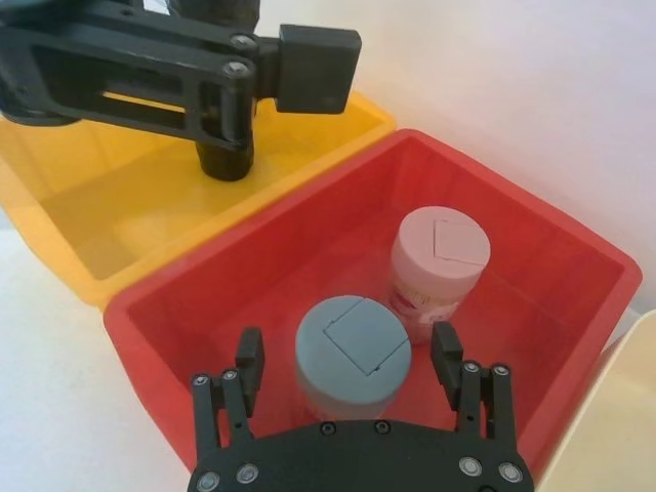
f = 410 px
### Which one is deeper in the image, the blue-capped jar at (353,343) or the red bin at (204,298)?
the red bin

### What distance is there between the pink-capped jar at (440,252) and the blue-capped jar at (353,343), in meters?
0.071 meters

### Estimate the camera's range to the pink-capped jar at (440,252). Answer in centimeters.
20.5 centimeters

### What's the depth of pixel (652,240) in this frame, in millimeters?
259 millimeters

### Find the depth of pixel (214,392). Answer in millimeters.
145 millimeters

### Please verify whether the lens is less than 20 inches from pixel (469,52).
yes

